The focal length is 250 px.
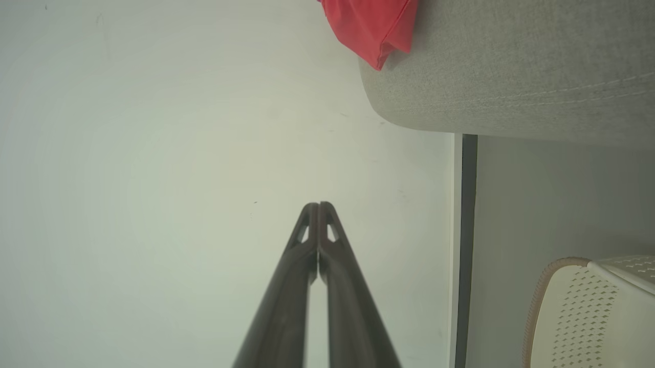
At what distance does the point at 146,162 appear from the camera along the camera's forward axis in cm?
57.3

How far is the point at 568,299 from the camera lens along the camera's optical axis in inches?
15.67

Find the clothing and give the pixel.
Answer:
[373, 28]

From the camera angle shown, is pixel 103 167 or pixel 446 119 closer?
pixel 446 119

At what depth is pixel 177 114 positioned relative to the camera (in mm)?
555

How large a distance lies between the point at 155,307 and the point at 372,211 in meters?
0.653

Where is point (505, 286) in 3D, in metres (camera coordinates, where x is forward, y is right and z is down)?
(0.616, 0.441, 0.206)

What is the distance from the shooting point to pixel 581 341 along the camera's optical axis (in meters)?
0.424

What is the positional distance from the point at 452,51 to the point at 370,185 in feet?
1.525

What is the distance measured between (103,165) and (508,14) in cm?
75.5

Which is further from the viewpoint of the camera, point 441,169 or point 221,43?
point 441,169

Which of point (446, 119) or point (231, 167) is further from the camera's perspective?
point (231, 167)

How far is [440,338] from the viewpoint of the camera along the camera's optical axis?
0.866 m

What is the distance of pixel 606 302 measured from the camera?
39.9cm

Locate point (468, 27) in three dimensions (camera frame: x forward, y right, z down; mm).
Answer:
(186, 106, -134)

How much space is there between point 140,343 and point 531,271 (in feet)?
3.397

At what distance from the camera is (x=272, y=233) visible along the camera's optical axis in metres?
0.668

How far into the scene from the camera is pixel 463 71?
21.2 centimetres
